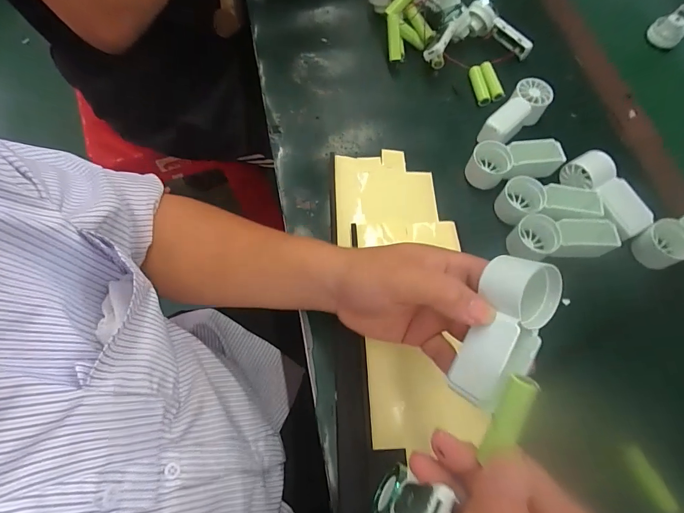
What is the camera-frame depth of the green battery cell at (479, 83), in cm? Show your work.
Edges: (472, 66), (485, 105)
Physical span across the line of sight ≈ 4.9 cm
Span in the image = √((485 − 472)² + (105 − 66)²) = 41 px
Focal length ≈ 380 px
Depth = focal length × physical span ÷ span in the image = 380 × 4.9 ÷ 41 = 45.4 cm
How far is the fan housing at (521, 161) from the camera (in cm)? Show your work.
Edges: (464, 171), (563, 150)
Physical span across the line of sight ≈ 10.6 cm
Span in the image = √((563 − 464)² + (171 − 150)²) = 101 px
Depth = focal length × physical span ÷ span in the image = 380 × 10.6 ÷ 101 = 39.9 cm
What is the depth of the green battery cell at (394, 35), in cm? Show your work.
Edges: (393, 14), (395, 62)
Physical span across the line of sight ≈ 5.7 cm
Span in the image = √((395 − 393)² + (62 − 14)²) = 48 px
Depth = focal length × physical span ÷ span in the image = 380 × 5.7 ÷ 48 = 45.1 cm
